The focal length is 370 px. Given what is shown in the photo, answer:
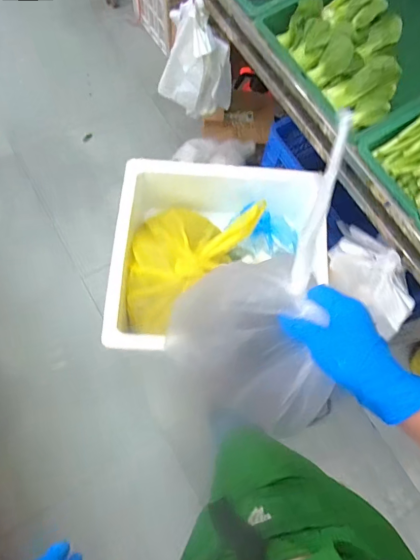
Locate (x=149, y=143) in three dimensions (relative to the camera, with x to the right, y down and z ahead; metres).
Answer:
(-0.242, -0.544, 1.496)

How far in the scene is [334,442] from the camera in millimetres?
1194

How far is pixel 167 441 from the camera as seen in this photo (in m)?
1.151

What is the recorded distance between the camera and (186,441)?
1.140 metres

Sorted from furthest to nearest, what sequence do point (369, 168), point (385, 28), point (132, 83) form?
point (132, 83) > point (385, 28) > point (369, 168)

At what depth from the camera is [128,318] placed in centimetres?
84.6

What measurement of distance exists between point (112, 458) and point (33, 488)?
22.9 cm

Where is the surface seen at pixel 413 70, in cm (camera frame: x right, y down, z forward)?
(56.6, -58.3, 103.6)

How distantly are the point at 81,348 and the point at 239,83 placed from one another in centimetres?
110.1

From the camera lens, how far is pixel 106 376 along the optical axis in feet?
3.965

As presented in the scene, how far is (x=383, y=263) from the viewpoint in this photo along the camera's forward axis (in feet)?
2.398

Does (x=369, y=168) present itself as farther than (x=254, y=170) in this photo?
No

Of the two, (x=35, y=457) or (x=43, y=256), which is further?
(x=43, y=256)

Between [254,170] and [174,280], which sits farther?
[254,170]

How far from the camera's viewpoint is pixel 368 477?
1153 millimetres

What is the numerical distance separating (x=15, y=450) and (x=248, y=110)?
54.49 inches

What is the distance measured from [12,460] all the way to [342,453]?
100.9 cm

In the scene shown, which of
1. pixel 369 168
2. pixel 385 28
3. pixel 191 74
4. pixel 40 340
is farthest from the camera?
pixel 40 340

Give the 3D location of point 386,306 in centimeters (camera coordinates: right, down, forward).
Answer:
(35.1, 5.3, 74.3)

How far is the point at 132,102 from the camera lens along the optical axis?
1576 mm

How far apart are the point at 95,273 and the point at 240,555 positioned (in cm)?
106.1

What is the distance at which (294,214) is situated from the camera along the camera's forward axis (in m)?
0.952

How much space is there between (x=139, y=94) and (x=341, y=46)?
3.535 feet
